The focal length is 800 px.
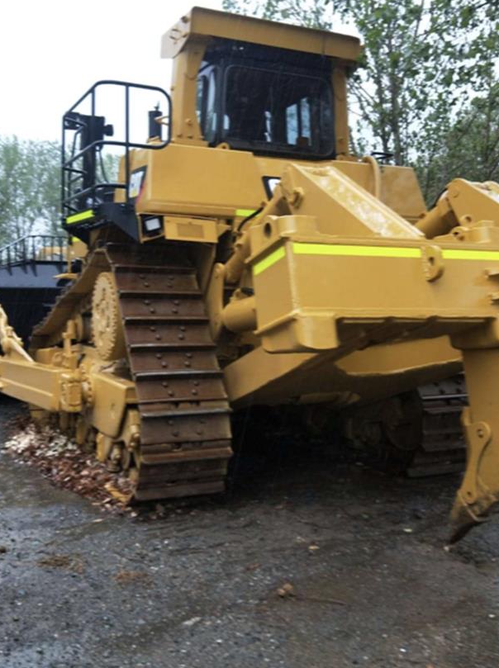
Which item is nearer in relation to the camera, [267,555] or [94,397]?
[267,555]

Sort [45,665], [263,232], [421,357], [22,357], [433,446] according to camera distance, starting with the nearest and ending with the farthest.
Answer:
[45,665] → [263,232] → [421,357] → [433,446] → [22,357]

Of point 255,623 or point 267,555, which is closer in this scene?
point 255,623

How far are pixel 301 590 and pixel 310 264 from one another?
4.79ft

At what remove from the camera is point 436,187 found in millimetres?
10700

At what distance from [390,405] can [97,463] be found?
6.73 ft

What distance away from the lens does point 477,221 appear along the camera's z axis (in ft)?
13.3

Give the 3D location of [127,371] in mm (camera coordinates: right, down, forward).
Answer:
(-814, 253, 5345)

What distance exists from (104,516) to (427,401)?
6.96ft

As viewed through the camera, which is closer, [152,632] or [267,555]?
[152,632]

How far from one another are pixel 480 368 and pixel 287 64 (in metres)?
3.07

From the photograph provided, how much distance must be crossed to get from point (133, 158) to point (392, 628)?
3.55 metres

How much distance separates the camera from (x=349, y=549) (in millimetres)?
3969

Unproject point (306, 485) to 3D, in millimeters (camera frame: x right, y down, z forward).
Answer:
(373, 985, 5173)

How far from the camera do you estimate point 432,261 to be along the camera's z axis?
3049 mm

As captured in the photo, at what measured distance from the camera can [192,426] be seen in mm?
4484

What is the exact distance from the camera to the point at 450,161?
10.3 metres

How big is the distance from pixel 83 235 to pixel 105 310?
967 millimetres

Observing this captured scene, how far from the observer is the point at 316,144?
5626 millimetres

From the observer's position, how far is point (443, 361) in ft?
13.7

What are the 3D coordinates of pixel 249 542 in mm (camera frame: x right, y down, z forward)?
(-2, 1065, 4097)

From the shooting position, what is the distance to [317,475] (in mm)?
5437

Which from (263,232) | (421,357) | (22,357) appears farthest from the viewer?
(22,357)
